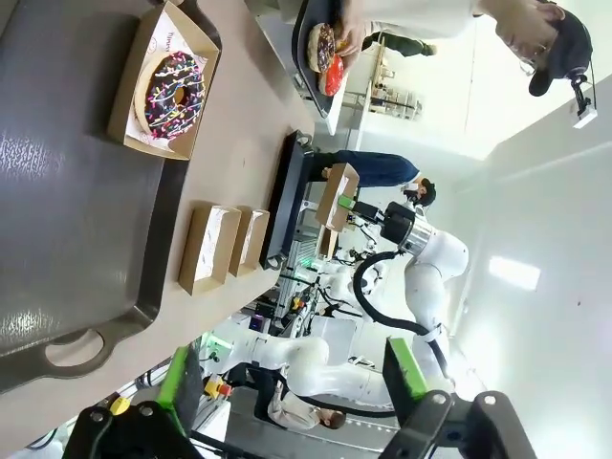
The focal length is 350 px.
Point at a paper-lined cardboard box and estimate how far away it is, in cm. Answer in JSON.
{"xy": [342, 181], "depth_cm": 75.4}
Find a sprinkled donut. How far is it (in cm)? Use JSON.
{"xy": [164, 115], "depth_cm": 31.5}
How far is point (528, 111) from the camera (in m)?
3.10
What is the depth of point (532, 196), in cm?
268.1
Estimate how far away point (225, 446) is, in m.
0.72
